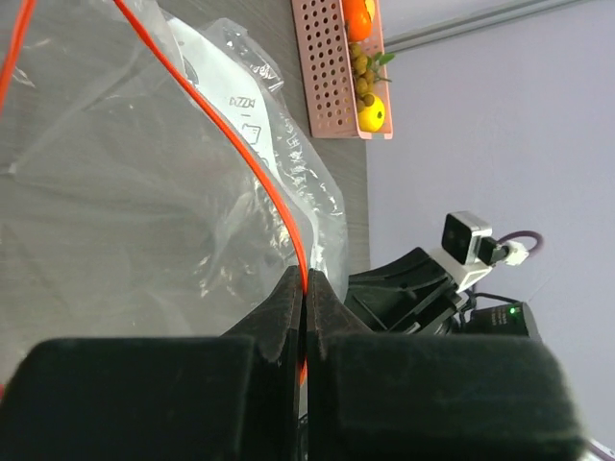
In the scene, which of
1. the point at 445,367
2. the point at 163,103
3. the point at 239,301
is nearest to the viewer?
the point at 445,367

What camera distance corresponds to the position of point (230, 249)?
41.6cm

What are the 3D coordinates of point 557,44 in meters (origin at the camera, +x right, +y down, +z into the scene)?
(0.491, -0.369, 0.732)

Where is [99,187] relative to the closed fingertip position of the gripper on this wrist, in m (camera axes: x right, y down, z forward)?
(-0.158, -0.051, 0.139)

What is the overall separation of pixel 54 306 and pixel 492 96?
2.763 feet

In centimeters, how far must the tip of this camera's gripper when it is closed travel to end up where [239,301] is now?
29.4

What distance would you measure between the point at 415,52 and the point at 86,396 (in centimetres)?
97.4

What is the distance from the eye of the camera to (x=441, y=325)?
0.348m

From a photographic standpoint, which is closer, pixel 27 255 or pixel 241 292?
pixel 27 255

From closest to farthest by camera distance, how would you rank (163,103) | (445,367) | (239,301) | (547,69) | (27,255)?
(445,367) → (27,255) → (163,103) → (239,301) → (547,69)

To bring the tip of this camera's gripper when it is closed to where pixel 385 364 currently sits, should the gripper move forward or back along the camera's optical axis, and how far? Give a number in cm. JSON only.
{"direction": "back", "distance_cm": 11.6}

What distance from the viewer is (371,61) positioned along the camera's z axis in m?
0.679

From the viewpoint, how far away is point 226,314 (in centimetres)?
40.8

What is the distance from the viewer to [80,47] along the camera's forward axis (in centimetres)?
28.1

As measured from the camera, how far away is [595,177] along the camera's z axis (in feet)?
2.285

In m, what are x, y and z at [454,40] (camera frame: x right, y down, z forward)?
(0.323, -0.423, 0.825)

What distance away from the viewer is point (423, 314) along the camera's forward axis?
345 mm

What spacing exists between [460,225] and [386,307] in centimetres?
10.7

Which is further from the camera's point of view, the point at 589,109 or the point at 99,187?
the point at 589,109

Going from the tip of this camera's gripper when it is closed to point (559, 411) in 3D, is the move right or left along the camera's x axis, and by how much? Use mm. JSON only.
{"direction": "right", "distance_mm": 23}

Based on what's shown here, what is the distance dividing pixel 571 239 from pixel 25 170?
2.732ft

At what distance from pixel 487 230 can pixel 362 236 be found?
0.453 metres

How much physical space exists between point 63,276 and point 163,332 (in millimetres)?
103

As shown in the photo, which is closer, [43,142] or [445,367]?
[445,367]

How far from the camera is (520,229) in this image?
29.64 inches

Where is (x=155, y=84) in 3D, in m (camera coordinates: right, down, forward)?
(-0.139, -0.135, 0.340)

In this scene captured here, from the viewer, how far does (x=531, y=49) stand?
75.3cm
